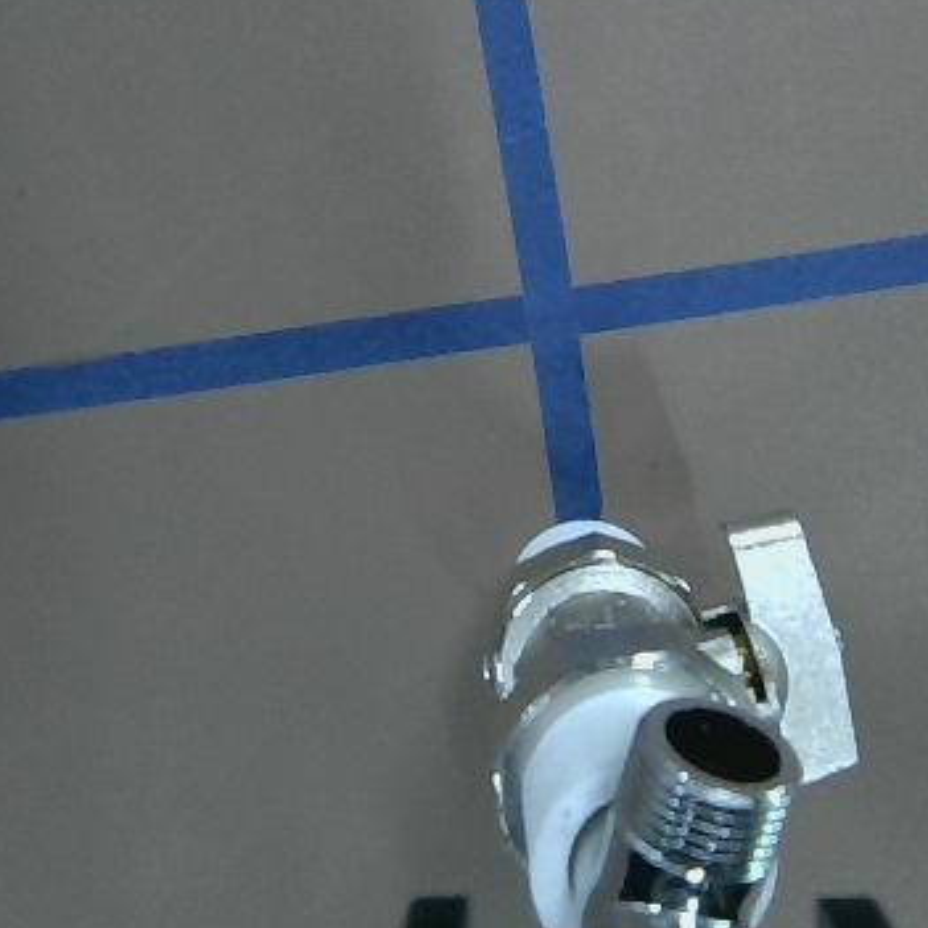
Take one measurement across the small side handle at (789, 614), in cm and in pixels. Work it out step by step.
Real size ≈ 4.7 cm
Edge pixels: (762, 527), (838, 769)
Size in the image = √((838 - 762)² + (769 - 527)²) = 254 px
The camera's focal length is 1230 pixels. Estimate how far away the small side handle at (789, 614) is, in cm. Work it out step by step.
Distance = focal length · real size / size in the image = 1230 · 4.7 / 254 = 22.8 cm
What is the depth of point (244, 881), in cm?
26.7
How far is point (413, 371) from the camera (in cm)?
25.3
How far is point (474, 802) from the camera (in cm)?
26.6
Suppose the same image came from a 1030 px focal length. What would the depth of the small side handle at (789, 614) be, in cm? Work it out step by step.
Distance = focal length · real size / size in the image = 1030 · 4.7 / 254 = 19.1 cm
